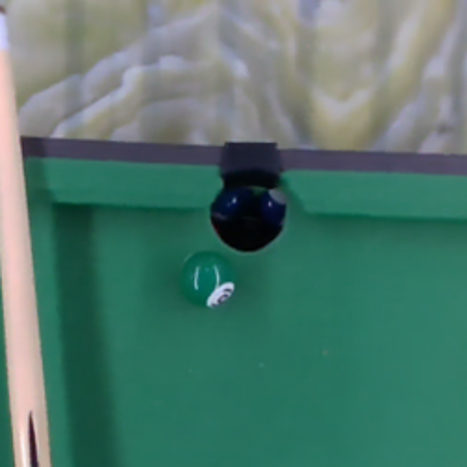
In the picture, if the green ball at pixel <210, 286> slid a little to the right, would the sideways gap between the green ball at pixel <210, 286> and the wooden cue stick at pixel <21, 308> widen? yes
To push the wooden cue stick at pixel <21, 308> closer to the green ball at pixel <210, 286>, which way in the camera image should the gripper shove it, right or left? right
